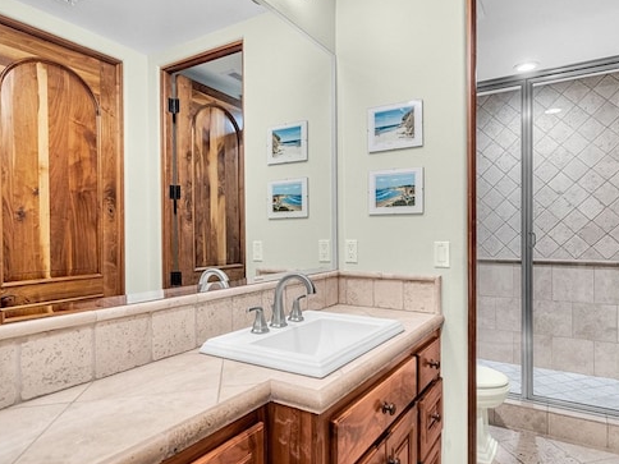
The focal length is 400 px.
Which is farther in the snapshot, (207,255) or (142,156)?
(207,255)

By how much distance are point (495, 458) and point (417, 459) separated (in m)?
1.02

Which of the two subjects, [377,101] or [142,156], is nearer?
[142,156]

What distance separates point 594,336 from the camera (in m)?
2.70

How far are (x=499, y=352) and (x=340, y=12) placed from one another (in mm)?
2650

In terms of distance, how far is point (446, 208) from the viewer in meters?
1.67

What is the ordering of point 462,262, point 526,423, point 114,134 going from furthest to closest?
point 526,423 > point 462,262 > point 114,134

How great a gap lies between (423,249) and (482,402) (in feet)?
3.17

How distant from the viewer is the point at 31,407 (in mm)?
886

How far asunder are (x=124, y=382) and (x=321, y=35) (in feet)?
5.55

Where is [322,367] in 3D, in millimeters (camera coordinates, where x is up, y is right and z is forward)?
(-338, 36, 991)

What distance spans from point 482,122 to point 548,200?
780 millimetres

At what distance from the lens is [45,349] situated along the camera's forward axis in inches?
37.3

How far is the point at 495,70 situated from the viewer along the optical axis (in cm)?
276

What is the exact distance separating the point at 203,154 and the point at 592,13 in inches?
85.7

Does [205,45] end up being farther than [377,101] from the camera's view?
No

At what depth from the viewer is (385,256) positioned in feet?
6.05

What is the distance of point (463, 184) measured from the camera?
1.64 meters

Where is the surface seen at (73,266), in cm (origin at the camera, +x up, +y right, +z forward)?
(-9, -58, 105)

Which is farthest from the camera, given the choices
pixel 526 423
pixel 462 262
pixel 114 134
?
pixel 526 423

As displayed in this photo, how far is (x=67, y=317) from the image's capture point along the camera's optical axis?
976 millimetres

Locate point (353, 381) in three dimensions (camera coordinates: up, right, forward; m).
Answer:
(-0.38, 0.12, 1.01)

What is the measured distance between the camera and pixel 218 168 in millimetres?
1462
